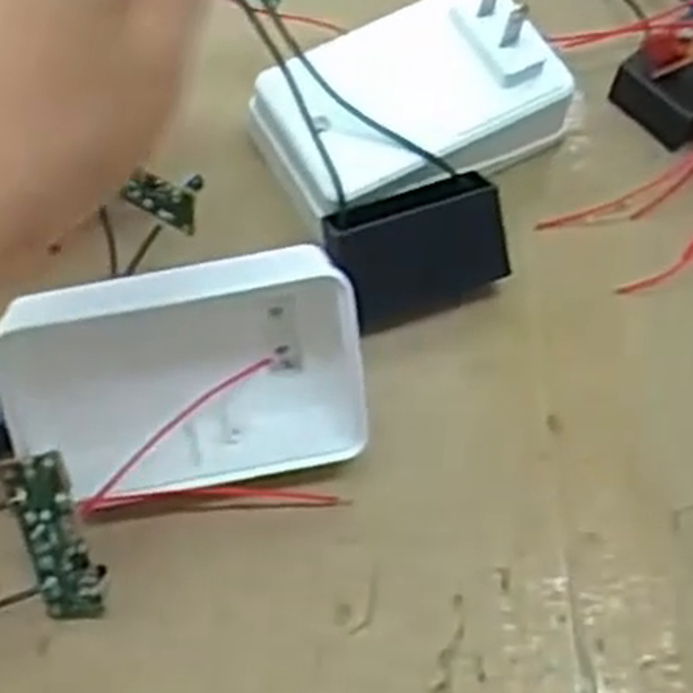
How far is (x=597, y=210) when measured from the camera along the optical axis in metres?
0.341

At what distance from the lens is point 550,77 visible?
12.98 inches

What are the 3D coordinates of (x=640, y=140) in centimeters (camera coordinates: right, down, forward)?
(9.1, -6.4, 35.0)

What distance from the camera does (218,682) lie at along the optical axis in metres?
0.281

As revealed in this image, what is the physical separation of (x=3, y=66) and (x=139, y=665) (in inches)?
6.65

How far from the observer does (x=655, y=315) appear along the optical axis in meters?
0.327

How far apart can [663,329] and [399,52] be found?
0.112 m

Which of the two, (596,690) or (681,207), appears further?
(681,207)

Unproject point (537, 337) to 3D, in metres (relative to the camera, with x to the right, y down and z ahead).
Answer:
(0.055, -0.003, 0.323)

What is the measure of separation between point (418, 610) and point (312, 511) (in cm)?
3.8

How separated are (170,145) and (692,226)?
6.35 inches

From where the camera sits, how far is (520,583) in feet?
0.967

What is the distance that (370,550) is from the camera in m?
0.296

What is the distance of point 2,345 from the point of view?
10.36 inches

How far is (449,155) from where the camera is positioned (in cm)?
32.1

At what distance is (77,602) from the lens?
28.1 centimetres

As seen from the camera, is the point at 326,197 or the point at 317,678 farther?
the point at 326,197

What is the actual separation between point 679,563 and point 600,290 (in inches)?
3.18

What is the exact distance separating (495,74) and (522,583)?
14.5 cm

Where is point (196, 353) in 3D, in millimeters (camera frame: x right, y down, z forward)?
(-41, 2, 296)

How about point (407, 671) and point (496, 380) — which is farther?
point (496, 380)
